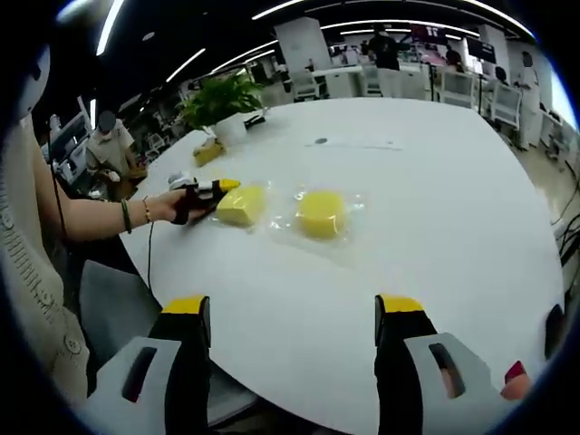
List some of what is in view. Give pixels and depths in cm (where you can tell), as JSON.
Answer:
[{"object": "white table", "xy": [435, 208], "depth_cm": 27.2}, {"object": "grey chair", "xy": [114, 308]}, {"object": "potted plant", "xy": [222, 101], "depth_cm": 64.6}, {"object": "person", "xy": [111, 146]}, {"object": "yellow tissue box", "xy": [206, 152], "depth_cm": 71.4}]

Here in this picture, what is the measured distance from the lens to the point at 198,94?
24.28 inches

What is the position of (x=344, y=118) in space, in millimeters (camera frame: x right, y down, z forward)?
(211, -381, 671)

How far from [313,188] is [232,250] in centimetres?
21.1

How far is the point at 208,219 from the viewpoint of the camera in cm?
44.4

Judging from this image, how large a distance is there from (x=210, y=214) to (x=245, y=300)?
0.880 feet

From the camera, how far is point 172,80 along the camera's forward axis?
3.699 metres

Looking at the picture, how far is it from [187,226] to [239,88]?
0.602 metres

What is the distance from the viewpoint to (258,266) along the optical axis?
0.305 m

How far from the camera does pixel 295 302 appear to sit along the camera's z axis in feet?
0.805

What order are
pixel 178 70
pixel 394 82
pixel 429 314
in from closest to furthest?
1. pixel 429 314
2. pixel 394 82
3. pixel 178 70

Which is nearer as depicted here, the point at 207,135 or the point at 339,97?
the point at 207,135

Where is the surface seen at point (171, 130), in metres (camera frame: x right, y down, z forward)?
(-3.362, -2.348, 4.249)

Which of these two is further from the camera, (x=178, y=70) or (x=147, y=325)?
(x=178, y=70)

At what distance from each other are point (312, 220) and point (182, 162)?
36.66 inches

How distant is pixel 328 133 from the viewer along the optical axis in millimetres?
597

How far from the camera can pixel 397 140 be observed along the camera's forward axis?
1.516 feet

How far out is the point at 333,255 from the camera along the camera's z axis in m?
0.281
